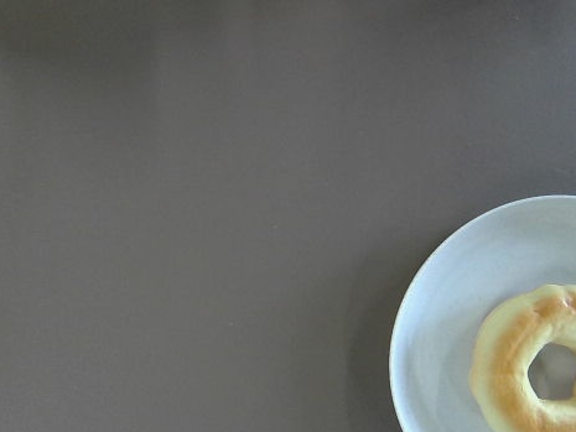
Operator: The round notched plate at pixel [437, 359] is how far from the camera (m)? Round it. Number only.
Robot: 0.36
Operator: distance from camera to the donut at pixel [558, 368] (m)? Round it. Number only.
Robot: 0.36
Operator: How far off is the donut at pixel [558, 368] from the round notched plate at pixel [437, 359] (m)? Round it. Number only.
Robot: 0.07
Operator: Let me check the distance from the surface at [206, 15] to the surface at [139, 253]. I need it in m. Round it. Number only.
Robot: 0.15
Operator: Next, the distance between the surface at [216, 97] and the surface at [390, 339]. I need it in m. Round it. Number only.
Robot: 0.19
